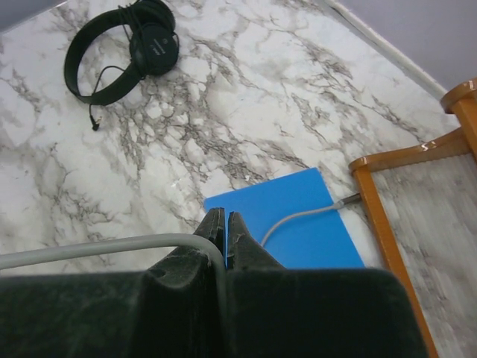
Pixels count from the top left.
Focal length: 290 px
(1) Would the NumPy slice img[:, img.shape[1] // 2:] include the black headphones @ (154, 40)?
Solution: no
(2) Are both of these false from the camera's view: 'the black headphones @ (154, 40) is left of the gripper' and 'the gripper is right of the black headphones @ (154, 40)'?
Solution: no
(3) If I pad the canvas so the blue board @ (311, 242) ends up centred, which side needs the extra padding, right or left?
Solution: right
